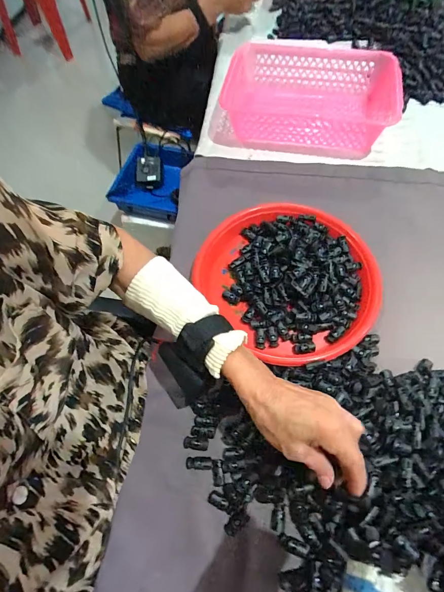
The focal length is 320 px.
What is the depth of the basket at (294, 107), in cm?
62.9
